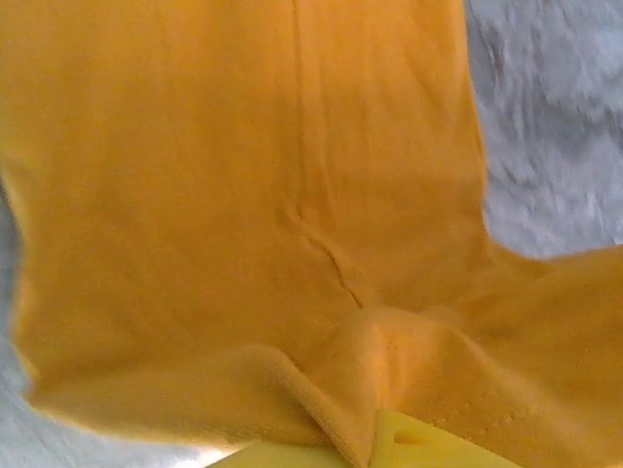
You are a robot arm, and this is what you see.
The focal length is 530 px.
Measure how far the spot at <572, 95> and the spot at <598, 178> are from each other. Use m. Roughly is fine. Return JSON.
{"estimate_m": 0.07}
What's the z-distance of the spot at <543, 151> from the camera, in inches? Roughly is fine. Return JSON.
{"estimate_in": 14}
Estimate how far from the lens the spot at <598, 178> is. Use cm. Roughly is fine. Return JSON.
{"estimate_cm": 39}
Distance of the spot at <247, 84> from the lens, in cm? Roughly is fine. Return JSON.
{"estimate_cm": 21}
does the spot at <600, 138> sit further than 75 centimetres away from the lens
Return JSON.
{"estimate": false}
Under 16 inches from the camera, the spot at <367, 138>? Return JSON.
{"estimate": true}
